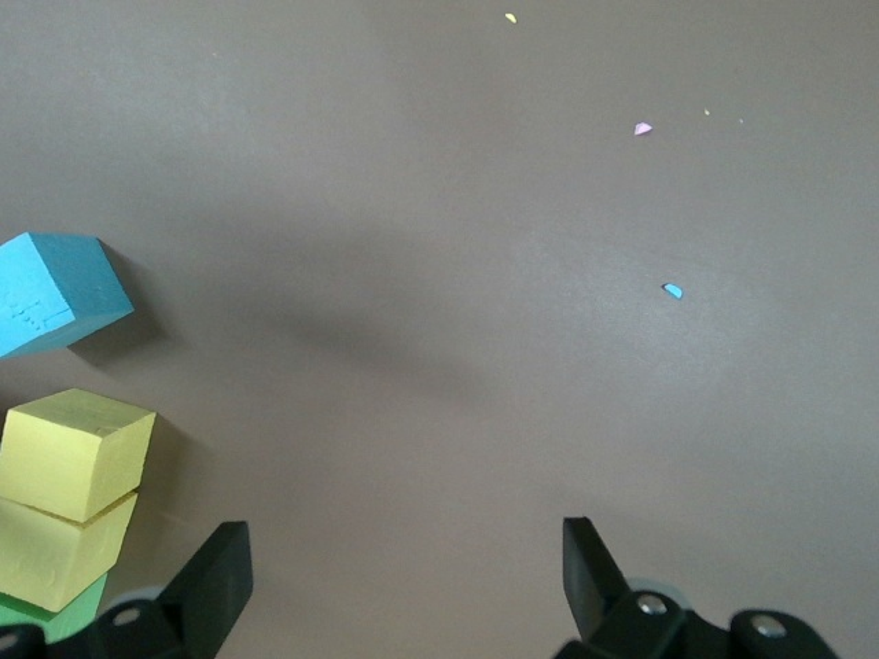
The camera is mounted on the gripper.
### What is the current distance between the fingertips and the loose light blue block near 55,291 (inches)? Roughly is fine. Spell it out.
Eleven inches.

